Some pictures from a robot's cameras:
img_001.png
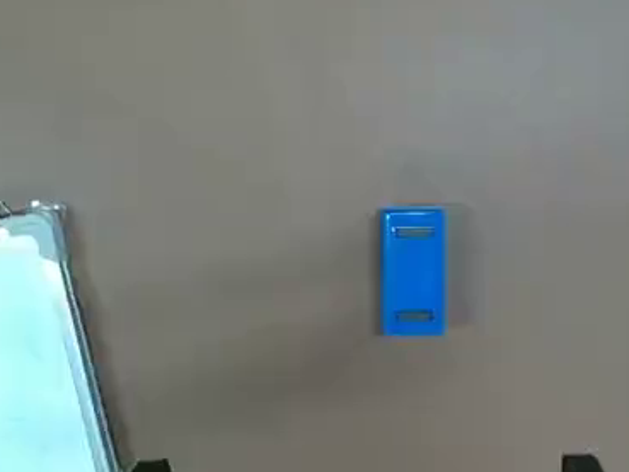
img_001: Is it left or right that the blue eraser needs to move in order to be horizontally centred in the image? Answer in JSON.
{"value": "left"}
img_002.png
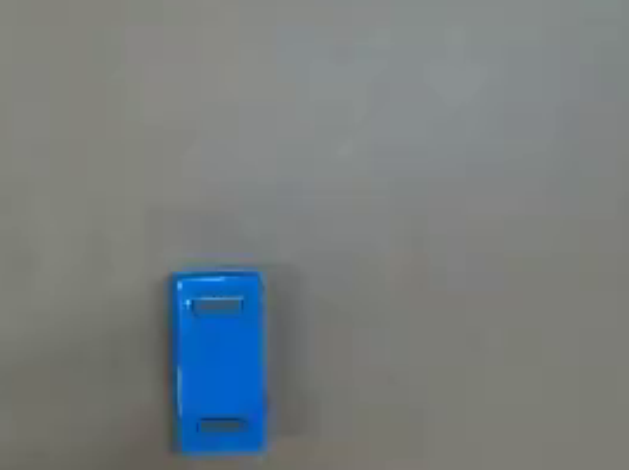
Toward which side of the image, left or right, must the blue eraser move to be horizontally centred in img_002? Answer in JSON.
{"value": "right"}
